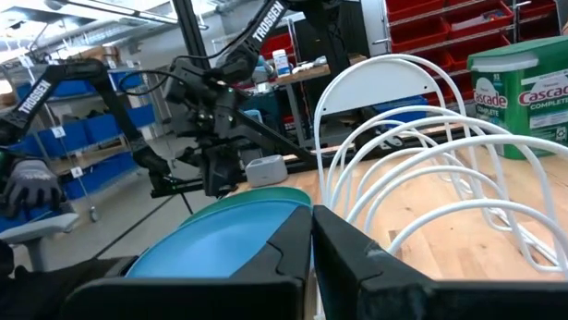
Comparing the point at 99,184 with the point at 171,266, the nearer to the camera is the point at 171,266.
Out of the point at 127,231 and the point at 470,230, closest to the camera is the point at 470,230.
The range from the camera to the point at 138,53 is 5.18 m.
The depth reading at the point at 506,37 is 3.19 m.
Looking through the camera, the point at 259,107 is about 2.68 m away.
